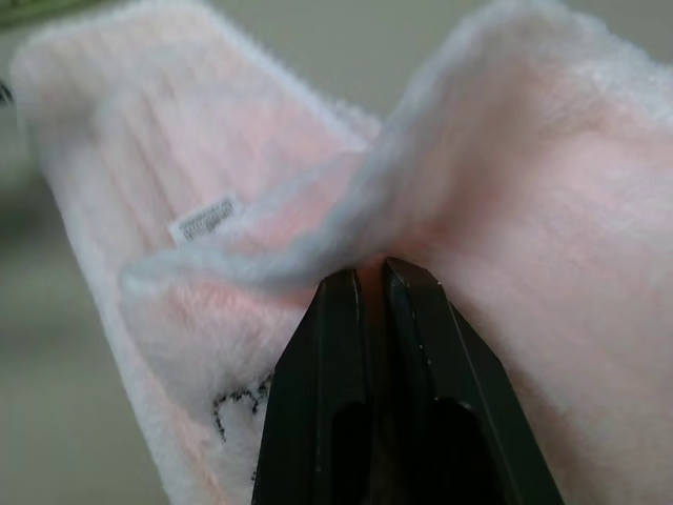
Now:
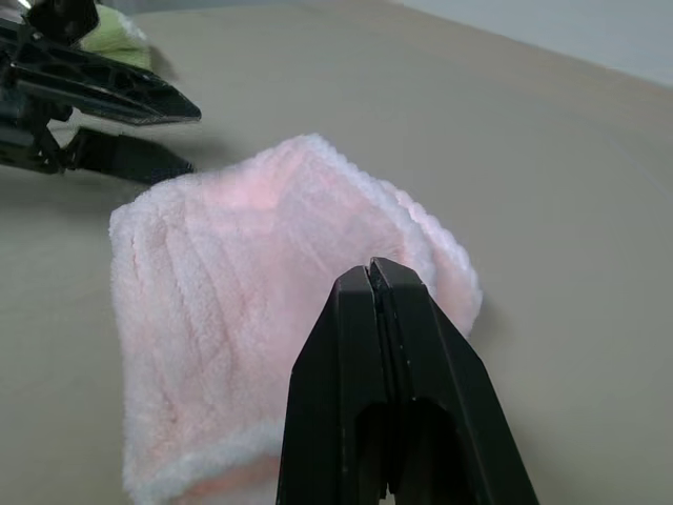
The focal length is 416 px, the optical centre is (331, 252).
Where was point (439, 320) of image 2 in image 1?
on the gripper
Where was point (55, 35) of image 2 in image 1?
out of view
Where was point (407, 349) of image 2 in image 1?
on the gripper
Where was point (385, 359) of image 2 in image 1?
on the gripper
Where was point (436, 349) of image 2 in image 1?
on the gripper
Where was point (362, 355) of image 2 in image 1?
on the gripper
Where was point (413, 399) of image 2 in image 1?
on the gripper
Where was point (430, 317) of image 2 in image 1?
on the gripper
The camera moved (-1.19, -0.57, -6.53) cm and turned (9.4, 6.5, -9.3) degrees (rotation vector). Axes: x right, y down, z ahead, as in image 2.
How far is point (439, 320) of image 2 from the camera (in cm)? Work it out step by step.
In image 1: it moves with the camera, so can't triangulate
Depth by eye ~ 6.9 cm
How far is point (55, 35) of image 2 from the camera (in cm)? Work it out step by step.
In image 1: out of view, so can't triangulate
Depth by eye ~ 22.7 cm
